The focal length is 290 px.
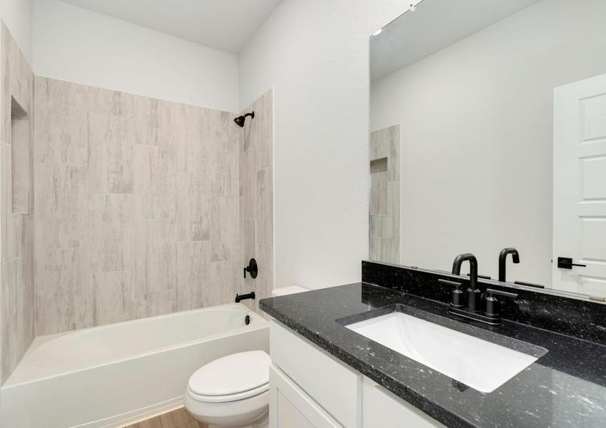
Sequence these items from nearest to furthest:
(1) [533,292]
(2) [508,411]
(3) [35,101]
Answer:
(2) [508,411] < (1) [533,292] < (3) [35,101]

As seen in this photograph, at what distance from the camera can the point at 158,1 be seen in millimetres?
1995

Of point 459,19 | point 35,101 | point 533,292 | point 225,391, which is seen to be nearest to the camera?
point 533,292

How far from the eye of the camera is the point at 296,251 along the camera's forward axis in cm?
186

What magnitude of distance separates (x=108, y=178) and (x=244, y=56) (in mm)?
1553

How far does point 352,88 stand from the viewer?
1.40 metres

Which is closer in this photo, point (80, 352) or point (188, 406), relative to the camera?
point (188, 406)

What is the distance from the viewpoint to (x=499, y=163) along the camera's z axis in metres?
0.89

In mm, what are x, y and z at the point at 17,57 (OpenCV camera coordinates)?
(-1580, -867, 1586)

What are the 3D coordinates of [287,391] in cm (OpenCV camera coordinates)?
(-5, 56, 91)

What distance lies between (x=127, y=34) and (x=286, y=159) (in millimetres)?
1639

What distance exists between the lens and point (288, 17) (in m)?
1.90

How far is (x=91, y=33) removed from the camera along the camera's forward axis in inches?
82.7

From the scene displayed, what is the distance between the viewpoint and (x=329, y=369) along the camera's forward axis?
73 centimetres

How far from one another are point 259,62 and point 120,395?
8.09 feet

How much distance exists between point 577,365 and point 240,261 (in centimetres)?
242

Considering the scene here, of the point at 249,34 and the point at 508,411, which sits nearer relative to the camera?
the point at 508,411

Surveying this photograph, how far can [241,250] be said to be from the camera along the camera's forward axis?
8.86 feet

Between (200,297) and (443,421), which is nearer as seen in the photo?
(443,421)

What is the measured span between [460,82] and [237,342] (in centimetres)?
196

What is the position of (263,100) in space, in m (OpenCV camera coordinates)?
(-0.31, -0.88, 2.24)

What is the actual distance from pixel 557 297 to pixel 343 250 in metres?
0.85

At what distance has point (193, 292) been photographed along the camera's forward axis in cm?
250
